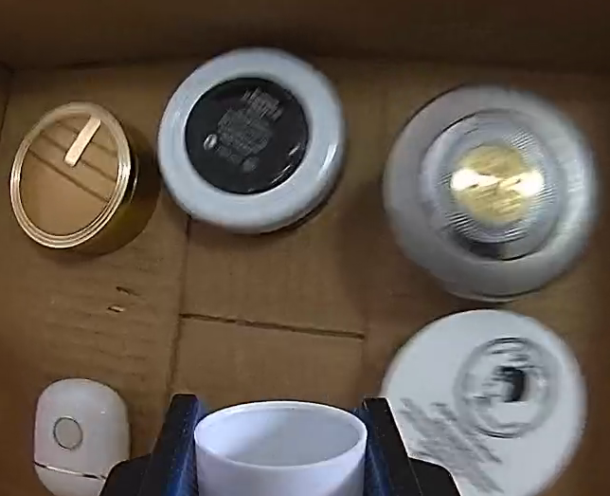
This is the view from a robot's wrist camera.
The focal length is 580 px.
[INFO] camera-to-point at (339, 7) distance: 20 cm.
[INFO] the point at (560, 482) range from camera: 20 cm.
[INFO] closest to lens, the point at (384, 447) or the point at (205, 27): The point at (384, 447).
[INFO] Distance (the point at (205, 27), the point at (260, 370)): 14 cm.
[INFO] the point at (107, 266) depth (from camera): 25 cm.
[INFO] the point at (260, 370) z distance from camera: 23 cm.
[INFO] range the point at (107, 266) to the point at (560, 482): 21 cm.
